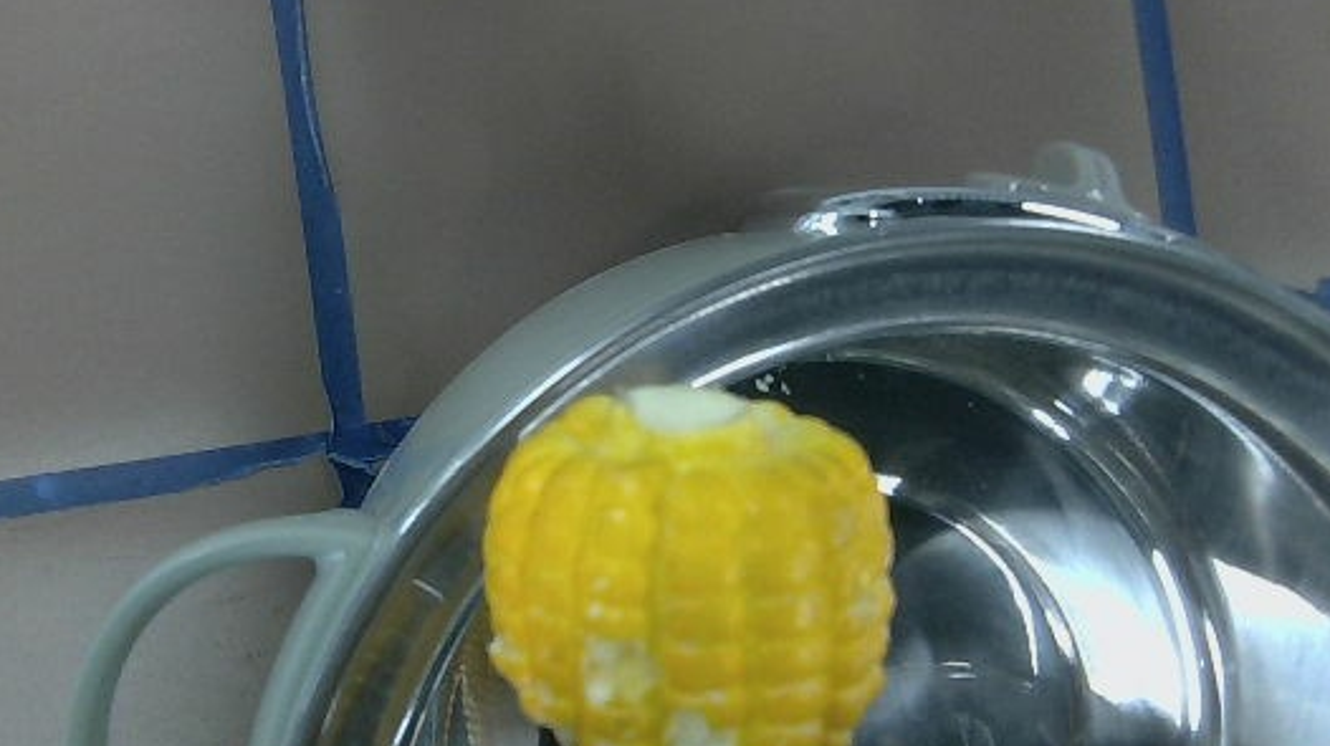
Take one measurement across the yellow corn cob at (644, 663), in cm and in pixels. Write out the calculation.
Physical size ≈ 4.3 cm
Edge pixels: (496, 663), (881, 663)
Apparent size = 881 − 496 = 385 px
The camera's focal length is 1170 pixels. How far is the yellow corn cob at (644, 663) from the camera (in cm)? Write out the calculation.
Distance from the camera = focal length × physical size / apparent size = 1170 × 4.3 / 385 = 13.1 cm
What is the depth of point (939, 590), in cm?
29.1
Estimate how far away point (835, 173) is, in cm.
32.8
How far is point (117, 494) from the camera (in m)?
0.308
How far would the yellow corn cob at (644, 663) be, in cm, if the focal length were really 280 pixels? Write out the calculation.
Distance from the camera = focal length × physical size / apparent size = 280 × 4.3 / 385 = 3.1 cm
